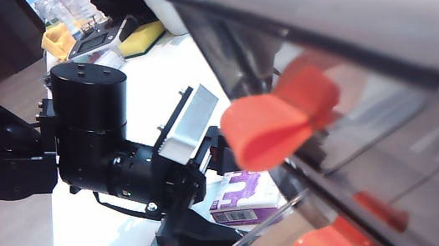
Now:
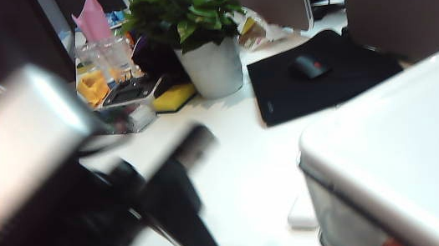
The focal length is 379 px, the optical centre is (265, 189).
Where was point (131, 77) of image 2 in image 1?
[95, 24]
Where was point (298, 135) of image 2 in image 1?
hidden
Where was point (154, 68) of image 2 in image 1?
[115, 9]
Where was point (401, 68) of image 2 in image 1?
out of view
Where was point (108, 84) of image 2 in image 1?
[73, 36]
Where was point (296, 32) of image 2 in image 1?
out of view
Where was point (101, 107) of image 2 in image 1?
[68, 60]
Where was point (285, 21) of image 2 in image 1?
out of view
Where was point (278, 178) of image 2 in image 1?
hidden
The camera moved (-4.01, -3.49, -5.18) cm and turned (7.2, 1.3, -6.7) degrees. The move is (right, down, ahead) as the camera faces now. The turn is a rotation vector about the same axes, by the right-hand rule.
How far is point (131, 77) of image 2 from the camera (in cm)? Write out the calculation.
Match in image 1: (95, 24)
Lens distortion: small
With the camera's turn undone = (95, 24) rotated by (-7.2, -1.3, 6.7) degrees = (110, 59)
Disparity in x = 110 - 131 = -21 px
Pixels from centre = 110 - 265 = -155 px
Depth = (focal length × move right - pixels from centre × move ahead) / disparity = (379 × (-4.01) - (-155) × (-5.18)) / (-21) = (-1519.79 - 802.9) / (-21) = -2322.69 / (-21) = 110.6 cm
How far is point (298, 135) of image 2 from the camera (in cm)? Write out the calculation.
Match in image 1: hidden, so can't triangulate
Depth ≈ 68.5 cm
